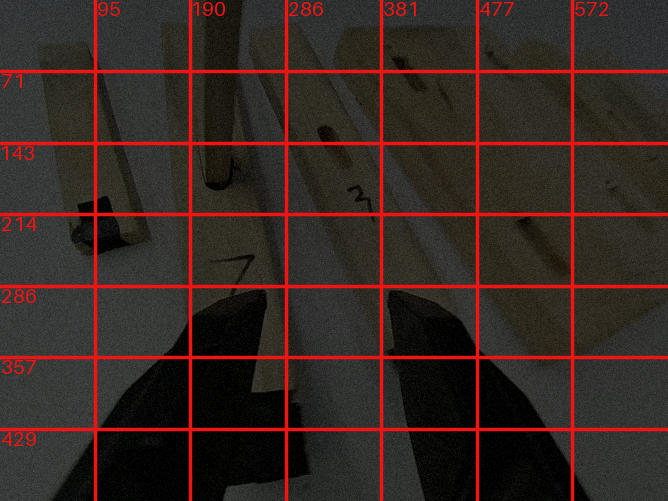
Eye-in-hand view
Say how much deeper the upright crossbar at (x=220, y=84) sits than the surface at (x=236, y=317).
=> That's about 0.039 metres.
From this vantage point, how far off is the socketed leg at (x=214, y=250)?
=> Depth: 0.137 metres.
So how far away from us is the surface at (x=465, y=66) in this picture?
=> I'd estimate 0.221 metres.
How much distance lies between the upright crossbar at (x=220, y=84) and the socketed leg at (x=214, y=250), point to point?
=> Approximately 0.063 metres.
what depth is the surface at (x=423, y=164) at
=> Approximately 0.188 metres.
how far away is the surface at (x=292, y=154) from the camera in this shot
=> 0.184 metres from the camera.
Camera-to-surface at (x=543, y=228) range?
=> Roughly 0.171 metres from the viewpoint.
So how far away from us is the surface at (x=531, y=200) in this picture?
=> The depth is 0.178 metres.
